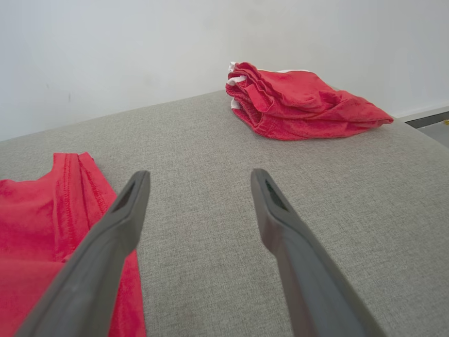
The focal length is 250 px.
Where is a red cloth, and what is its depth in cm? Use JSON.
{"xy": [294, 109], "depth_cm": 26.1}
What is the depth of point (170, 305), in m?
0.159
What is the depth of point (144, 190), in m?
0.098
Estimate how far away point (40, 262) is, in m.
0.180
